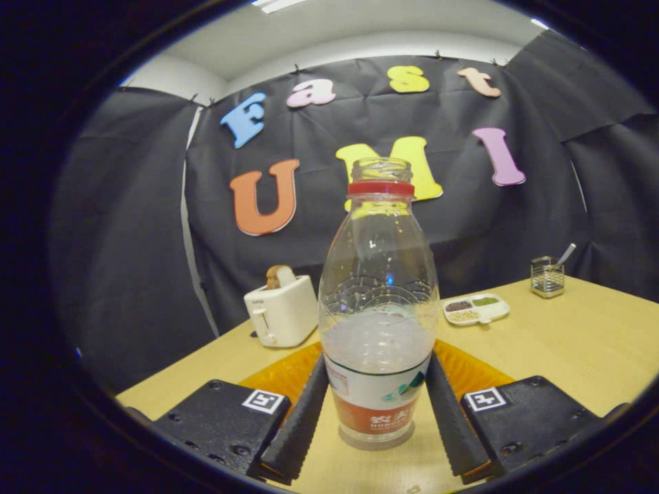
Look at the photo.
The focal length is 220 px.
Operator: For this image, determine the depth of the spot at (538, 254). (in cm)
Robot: 56.5 cm
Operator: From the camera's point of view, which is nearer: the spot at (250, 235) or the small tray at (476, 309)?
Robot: The small tray at (476, 309)
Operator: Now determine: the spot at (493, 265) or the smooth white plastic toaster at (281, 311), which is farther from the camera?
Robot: The spot at (493, 265)
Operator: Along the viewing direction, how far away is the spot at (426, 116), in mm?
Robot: 696 mm
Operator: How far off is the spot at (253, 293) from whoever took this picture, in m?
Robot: 0.499 m
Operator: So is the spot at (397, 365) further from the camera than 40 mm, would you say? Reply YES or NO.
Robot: YES
